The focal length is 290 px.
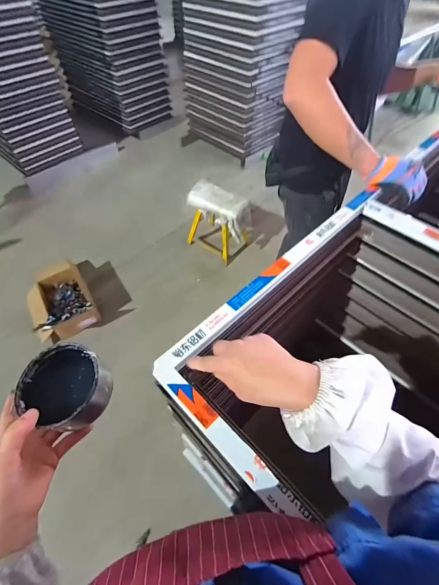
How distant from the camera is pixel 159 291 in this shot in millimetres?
1677

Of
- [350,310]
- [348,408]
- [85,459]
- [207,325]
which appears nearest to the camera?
[348,408]

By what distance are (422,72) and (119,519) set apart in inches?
82.98

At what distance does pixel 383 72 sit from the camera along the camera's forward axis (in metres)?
0.843

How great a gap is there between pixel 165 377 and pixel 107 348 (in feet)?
3.583

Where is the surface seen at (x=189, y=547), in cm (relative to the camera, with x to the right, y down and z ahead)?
(-2.7, 22.8, 25.9)

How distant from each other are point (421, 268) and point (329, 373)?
0.530 metres

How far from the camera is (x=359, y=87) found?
0.801m

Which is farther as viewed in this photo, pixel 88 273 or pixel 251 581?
pixel 88 273

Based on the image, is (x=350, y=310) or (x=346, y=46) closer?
(x=346, y=46)

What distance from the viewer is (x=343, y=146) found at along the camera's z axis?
0.669 m

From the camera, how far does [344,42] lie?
712mm

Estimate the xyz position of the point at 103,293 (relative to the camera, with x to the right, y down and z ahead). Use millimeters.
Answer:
(-878, 11, 2194)

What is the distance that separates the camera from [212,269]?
2000mm

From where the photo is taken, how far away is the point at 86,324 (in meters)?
1.803

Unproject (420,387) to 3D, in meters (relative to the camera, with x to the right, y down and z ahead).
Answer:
(0.607, 0.288, 0.875)

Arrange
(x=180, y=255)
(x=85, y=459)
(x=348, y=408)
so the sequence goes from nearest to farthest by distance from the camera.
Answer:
(x=348, y=408)
(x=85, y=459)
(x=180, y=255)

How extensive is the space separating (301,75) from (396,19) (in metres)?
0.352

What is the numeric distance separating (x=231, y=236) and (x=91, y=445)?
1.428m

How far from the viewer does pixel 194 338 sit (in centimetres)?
45.3

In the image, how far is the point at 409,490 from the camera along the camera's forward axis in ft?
0.883

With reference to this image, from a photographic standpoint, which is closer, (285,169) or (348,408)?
(348,408)

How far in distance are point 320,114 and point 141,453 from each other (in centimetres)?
154.1
